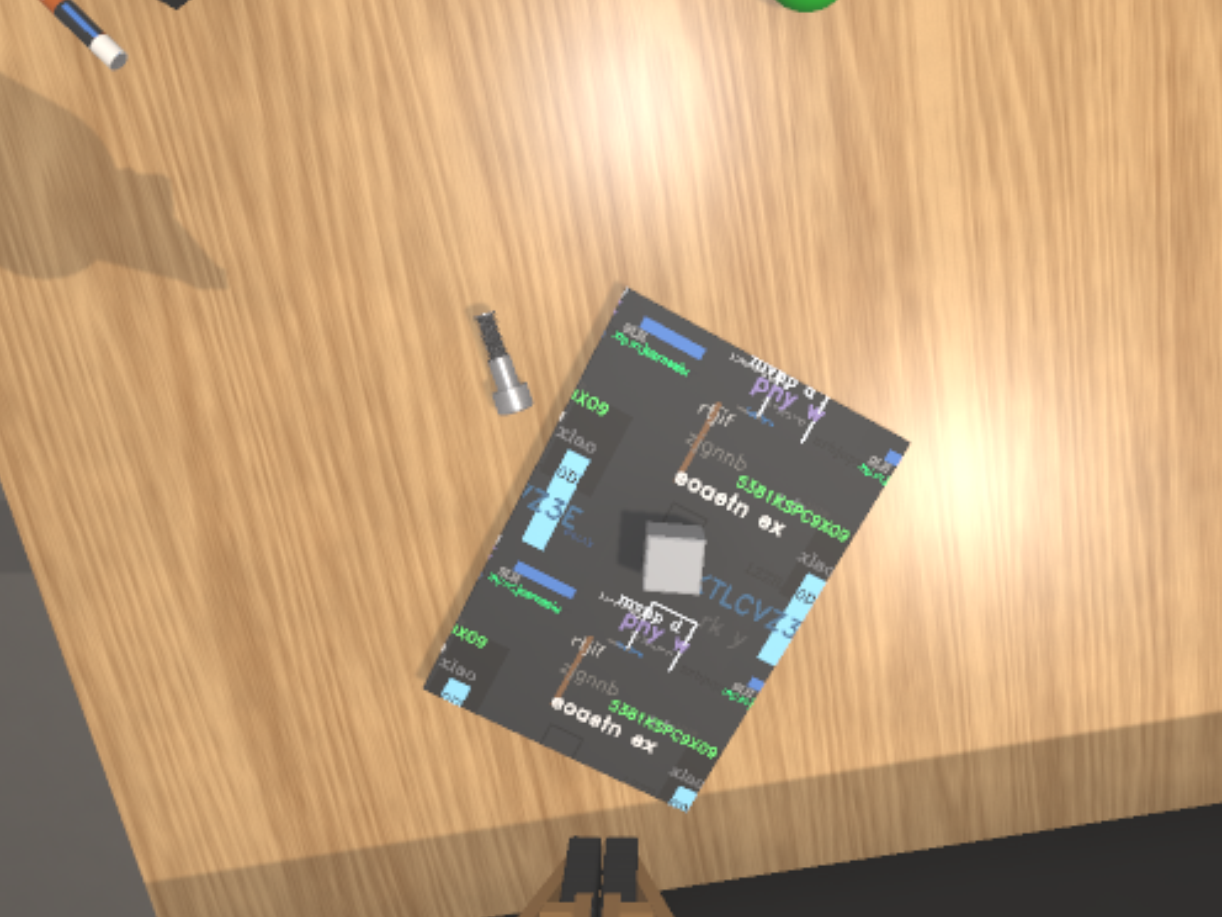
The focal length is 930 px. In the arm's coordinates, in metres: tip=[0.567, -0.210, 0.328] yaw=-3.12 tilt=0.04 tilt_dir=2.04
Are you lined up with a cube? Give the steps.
Cube: at (673, 558)
Spot straight below the gripper: (622, 472)
Error right in the picture ≈ 0.025 m
Error up in the picture ≈ -0.038 m
Picture right, in the arm's axes = (cos(yaw), sin(yaw)) = (cos(-3.12), sin(-3.12)) = (-1.000, -0.022)
Picture up, in the arm's axes = (-sin(yaw), cos(yaw)) = (0.022, -1.000)
Move = error right × picture right + error up × picture up = 0.025 × (-1.000, -0.022) + (-0.038) × (0.022, -1.000) = (-0.026, 0.037) m
Goal = tip + move = (0.567, -0.210) + (-0.026, 0.037) = (0.541, -0.173) m
Length of the move = √((-0.026)² + 0.037²) = 0.045 m
Lined up (within 0.02 m)? 0.045 ≥ 0.02, so no
